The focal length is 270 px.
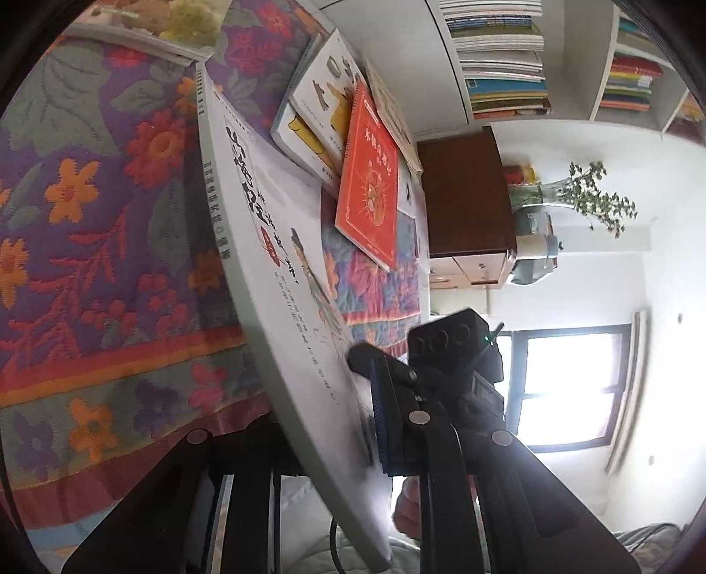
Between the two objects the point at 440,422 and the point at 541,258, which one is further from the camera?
the point at 541,258

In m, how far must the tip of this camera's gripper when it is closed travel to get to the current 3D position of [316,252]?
0.120

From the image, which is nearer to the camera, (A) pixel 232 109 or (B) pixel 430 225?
(A) pixel 232 109

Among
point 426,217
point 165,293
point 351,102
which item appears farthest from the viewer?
point 426,217

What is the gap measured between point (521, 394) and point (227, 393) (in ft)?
6.847

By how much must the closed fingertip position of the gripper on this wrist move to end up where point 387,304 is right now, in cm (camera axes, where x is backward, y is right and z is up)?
(-23.9, 5.1, 2.0)

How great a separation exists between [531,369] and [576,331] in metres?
0.428

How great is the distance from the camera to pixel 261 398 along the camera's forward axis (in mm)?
164

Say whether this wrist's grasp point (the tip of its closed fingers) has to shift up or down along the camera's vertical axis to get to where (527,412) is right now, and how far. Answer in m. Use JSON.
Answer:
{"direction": "down", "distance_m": 0.850}

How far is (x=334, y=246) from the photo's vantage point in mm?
256

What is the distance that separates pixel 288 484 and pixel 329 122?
0.328 meters

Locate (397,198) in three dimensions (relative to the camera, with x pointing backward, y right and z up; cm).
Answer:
(-39.1, 7.2, 14.5)

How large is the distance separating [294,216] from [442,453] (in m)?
0.183

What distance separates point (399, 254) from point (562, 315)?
66.84 inches

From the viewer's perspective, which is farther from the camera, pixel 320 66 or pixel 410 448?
pixel 320 66

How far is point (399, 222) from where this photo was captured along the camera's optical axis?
42.7 cm

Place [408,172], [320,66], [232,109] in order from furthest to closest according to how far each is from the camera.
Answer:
[408,172] > [320,66] > [232,109]

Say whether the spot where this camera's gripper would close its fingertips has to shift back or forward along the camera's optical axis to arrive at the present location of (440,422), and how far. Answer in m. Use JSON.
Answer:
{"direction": "back", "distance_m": 0.055}

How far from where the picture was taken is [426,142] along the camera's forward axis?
2.226ft

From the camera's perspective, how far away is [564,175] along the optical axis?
2.370ft

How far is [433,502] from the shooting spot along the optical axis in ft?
0.149

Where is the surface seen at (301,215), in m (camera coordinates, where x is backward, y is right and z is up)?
(-0.209, -0.039, 0.063)

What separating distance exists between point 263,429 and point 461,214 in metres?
0.686

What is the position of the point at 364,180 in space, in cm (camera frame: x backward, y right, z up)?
(-28.4, 1.6, 12.6)

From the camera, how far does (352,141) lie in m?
0.255

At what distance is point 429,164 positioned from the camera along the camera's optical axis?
675 millimetres

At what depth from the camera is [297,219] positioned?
0.200m
